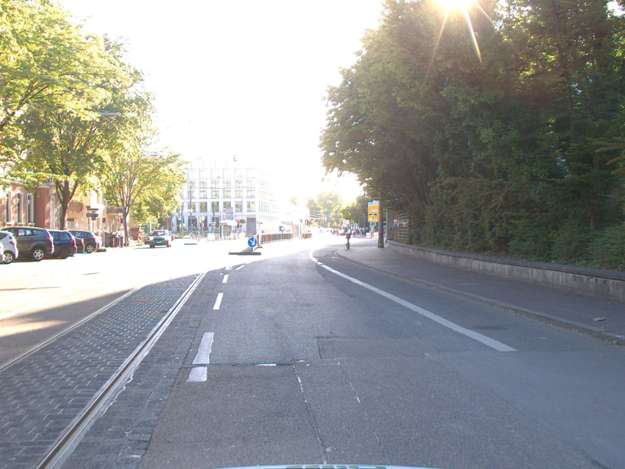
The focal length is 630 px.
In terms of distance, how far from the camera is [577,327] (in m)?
10.4

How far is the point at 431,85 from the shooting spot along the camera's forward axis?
1652 centimetres

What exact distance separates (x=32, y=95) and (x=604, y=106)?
21313mm

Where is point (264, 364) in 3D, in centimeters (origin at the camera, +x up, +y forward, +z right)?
(-148, 754, -58)

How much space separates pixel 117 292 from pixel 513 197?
12251mm

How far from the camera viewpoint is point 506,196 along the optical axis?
803 inches

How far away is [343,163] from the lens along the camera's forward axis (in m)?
38.4

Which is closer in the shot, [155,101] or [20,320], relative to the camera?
[20,320]

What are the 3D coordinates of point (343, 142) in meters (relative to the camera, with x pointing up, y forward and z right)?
(4.54, 32.81, 1.64)

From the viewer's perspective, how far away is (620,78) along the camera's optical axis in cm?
1637

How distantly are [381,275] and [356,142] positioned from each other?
1230cm

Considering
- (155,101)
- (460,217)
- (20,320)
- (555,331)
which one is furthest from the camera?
(155,101)

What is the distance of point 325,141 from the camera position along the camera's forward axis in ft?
109

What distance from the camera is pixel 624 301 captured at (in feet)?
41.4

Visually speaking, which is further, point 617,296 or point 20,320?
point 617,296

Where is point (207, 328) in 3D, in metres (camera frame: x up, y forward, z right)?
(-1.43, 10.04, -1.68)

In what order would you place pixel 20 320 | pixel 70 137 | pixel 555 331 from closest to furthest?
pixel 555 331 → pixel 20 320 → pixel 70 137

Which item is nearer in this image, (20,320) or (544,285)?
(20,320)

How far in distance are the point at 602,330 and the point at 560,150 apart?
870 cm

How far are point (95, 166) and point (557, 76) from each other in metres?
33.8

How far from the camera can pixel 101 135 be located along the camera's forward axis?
4014 cm

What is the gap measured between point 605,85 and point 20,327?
13355 millimetres

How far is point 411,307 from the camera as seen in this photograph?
1298cm
